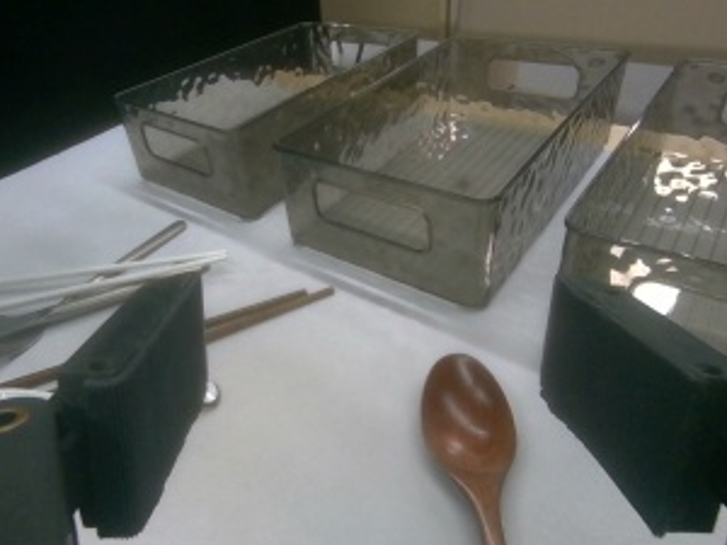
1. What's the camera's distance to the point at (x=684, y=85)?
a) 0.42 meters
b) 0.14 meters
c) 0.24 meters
a)
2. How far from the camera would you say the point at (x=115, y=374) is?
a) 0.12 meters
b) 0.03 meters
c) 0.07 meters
c)
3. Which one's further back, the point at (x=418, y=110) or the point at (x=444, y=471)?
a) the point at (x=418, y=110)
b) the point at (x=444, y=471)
a)
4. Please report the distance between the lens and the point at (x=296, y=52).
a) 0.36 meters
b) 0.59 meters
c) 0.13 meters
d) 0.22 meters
b)
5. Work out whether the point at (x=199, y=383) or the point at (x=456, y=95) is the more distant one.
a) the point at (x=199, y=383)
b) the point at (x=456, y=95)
b)
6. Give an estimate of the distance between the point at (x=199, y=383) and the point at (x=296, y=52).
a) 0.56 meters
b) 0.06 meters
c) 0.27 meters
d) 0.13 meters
a)
